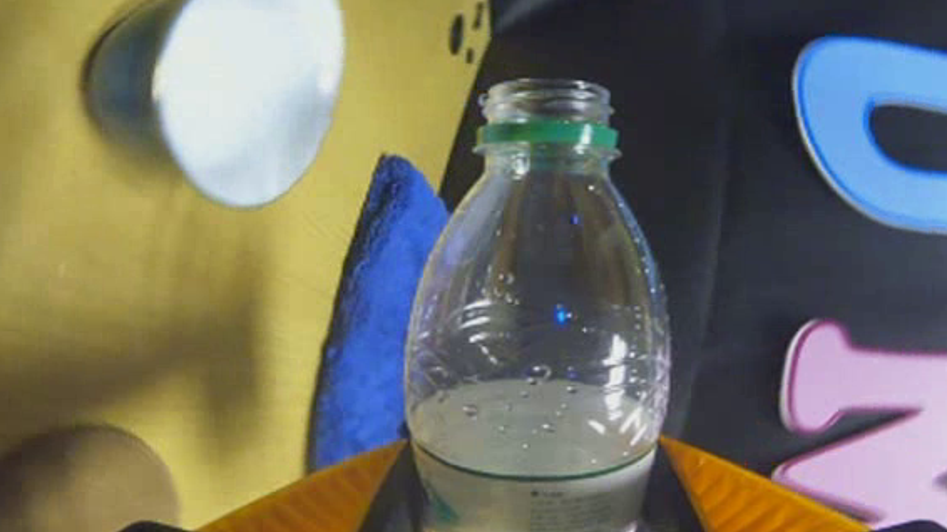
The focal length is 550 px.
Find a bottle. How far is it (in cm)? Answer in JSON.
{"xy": [541, 327], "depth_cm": 10.9}
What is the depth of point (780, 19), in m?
0.58
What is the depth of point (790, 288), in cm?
51.6
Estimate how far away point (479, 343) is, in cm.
11.1
